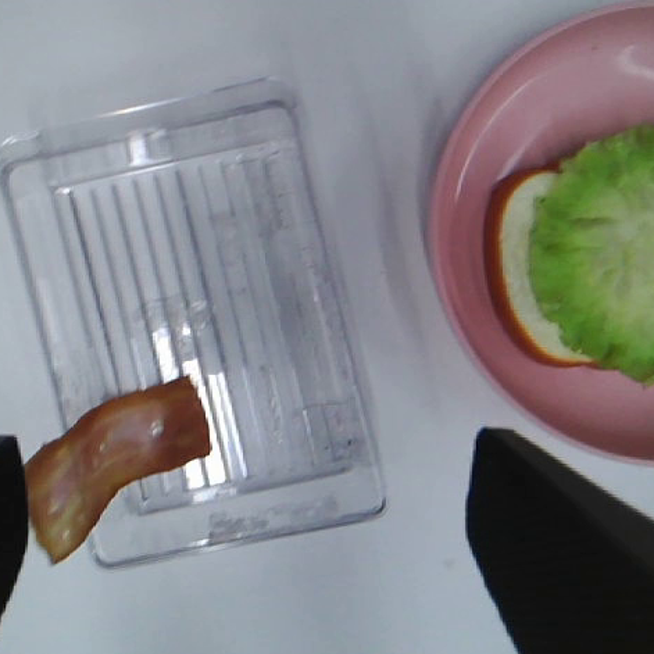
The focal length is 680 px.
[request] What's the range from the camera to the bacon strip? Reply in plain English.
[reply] The depth of the bacon strip is 13.5 inches.
